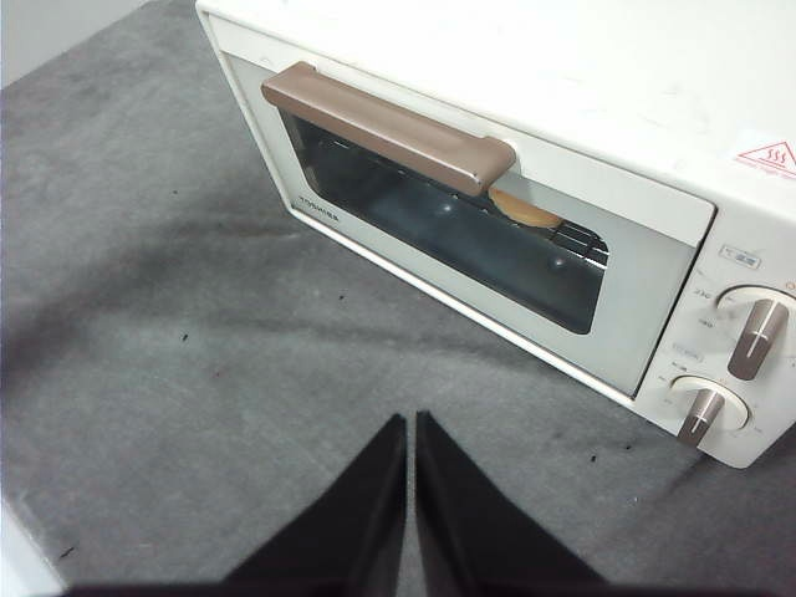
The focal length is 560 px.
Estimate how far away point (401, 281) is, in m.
0.44
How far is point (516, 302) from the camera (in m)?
0.34
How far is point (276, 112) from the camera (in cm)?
37.3
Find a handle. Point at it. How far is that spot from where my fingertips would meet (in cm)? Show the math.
Where the fingertips would meet: at (412, 431), depth ≈ 12.3 cm
Handle: at (465, 162), depth ≈ 22.8 cm
Forward = object depth - fingertip depth = 22.8 - 12.3 = 10.5 cm
Right of the fingertips ≈ 2.3 cm
Down from the fingertips ≈ -8.4 cm
Total distance = sqrt(forward^2 + right^2 + down^2) = sqrt(10.5^2 + 2.3^2 + (-8.4)^2) = 13.6 cm
